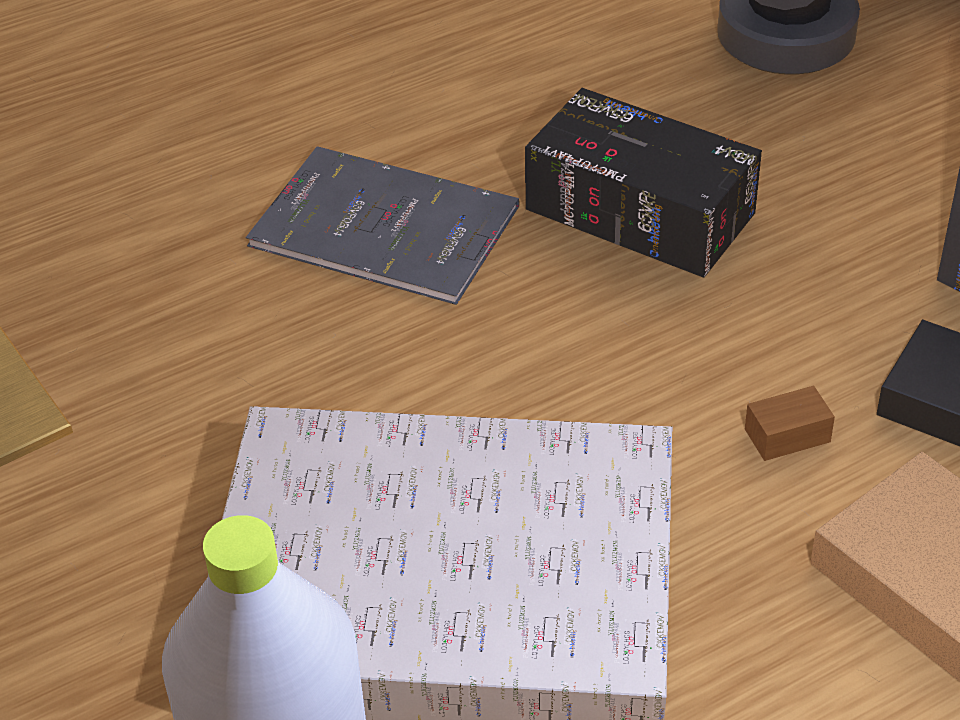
Q: For this image, determine the depth of pixel (598, 281). Answer in meters.
A: 1.34
Q: I'd like the distance from the camera to the box at (642, 181). Answer in meters.
A: 1.32
Q: Is pixel (548, 549) or the book at (384, 224) the nearer one?
A: pixel (548, 549)
Q: What's the difference between how far the block at (789, 423) is and how far pixel (232, 581) is from the camera? Answer in meters.
A: 0.43
Q: What's the z-distance of pixel (300, 449) from the camera? Answer in meters.
A: 1.16
Q: Out of pixel (943, 520) and pixel (361, 59), which is closer in?
A: pixel (943, 520)
Q: Need depth of pixel (354, 365) from the camera. Answer in meters.
A: 1.28
Q: Please determine how far apart the book at (384, 224) and pixel (548, 549) are. Answer in meters.
A: 0.37
